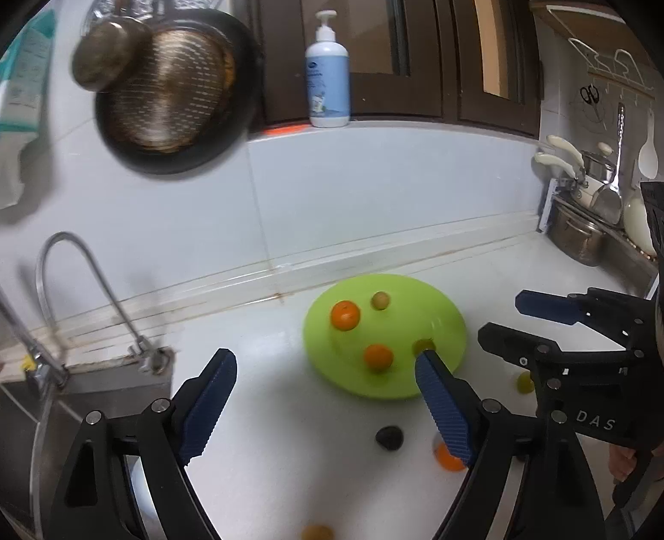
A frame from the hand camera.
I'd like the distance from the camera to the point at (409, 482). Roughly is fine.
Answer: About 7 inches.
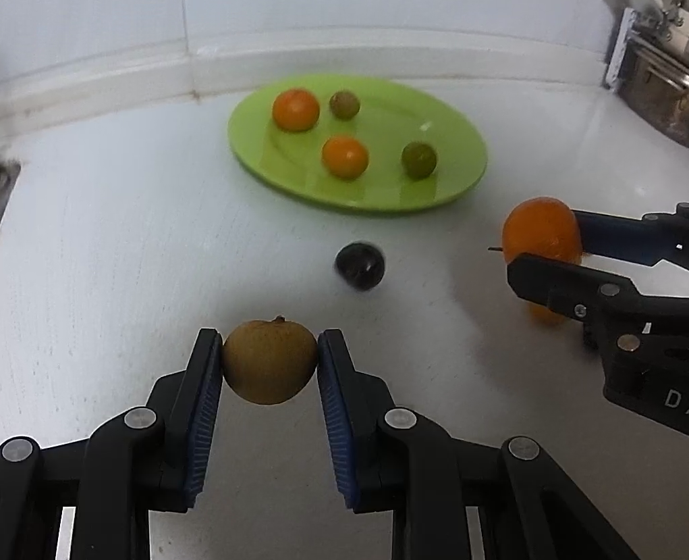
I'd like the distance from the camera to the point at (308, 10). Roughly is fine.
Answer: About 15 inches.
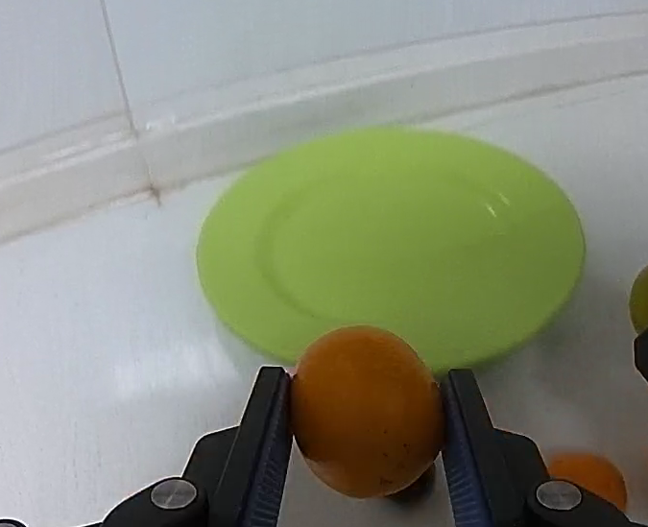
I'd like the distance from the camera to the point at (260, 352). Roughly is fine.
Answer: About 11 inches.
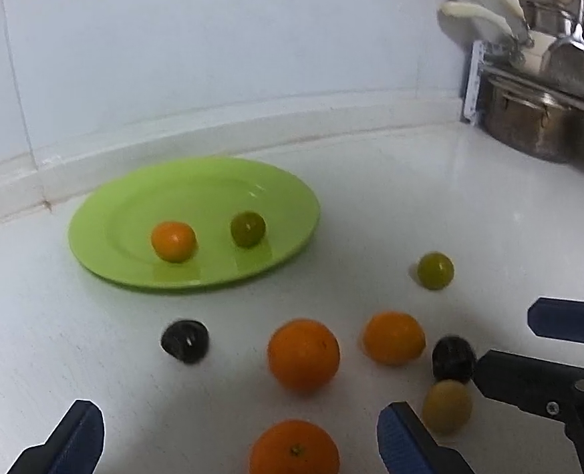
I'd like the distance from the camera to the point at (131, 103). Roughly is fine.
Answer: About 16 inches.
